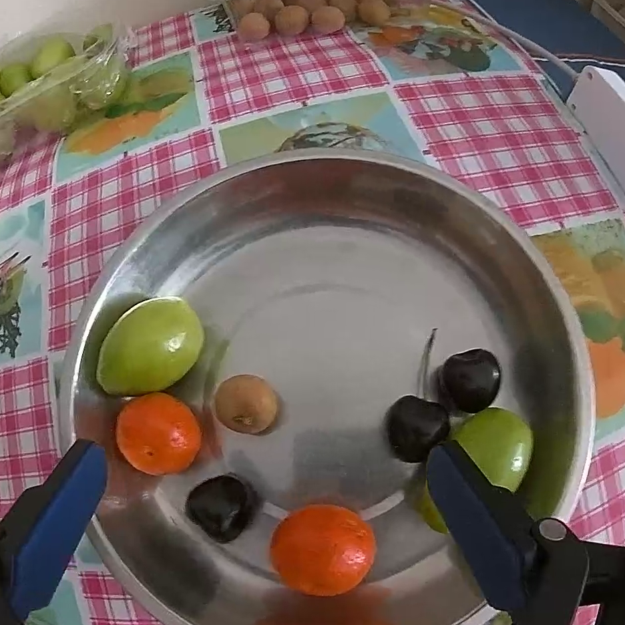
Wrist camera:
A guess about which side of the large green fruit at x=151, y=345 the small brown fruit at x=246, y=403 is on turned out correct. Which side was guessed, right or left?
right
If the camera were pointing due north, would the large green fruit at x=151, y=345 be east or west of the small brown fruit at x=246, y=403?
west
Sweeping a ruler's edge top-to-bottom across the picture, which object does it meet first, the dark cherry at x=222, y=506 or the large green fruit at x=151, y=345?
the large green fruit
